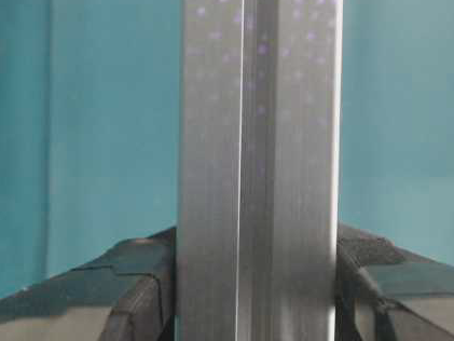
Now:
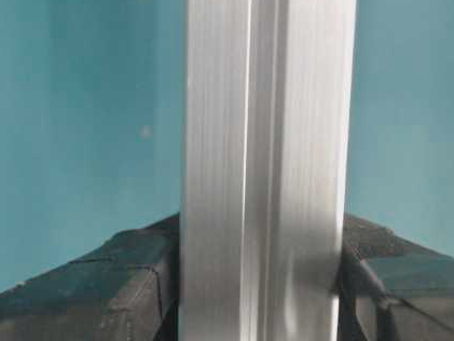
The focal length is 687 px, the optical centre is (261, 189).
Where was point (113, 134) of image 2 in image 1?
[142, 224]
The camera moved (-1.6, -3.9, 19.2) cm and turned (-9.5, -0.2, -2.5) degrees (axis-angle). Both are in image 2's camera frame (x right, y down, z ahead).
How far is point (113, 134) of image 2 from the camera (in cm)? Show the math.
Same point in image 1: (142, 224)
Lens distortion: small
With the camera's turn undone = (142, 224) rotated by (9.5, 0.2, 2.5) degrees = (145, 105)
Shift in x = 145 − 113 = 32 px
Pixels from centre = 145 − 261 = -116 px
Depth = (focal length × move right − pixels from centre × move ahead) ÷ shift = (687 × (-1.6) − (-116) × 19.2) ÷ 32 = (-1099.2 − (-2227.2)) ÷ 32 = 1128 ÷ 32 = 35.2 cm
